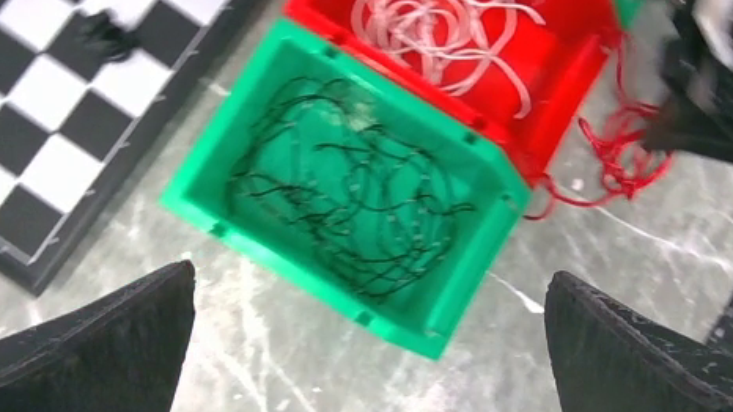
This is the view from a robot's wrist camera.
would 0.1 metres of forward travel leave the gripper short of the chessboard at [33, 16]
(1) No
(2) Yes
(2)
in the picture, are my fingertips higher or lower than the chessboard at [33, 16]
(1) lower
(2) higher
(1)
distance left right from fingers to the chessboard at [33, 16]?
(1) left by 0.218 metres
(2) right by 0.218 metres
(1)
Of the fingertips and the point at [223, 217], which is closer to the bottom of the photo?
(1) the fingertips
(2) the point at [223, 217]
(1)
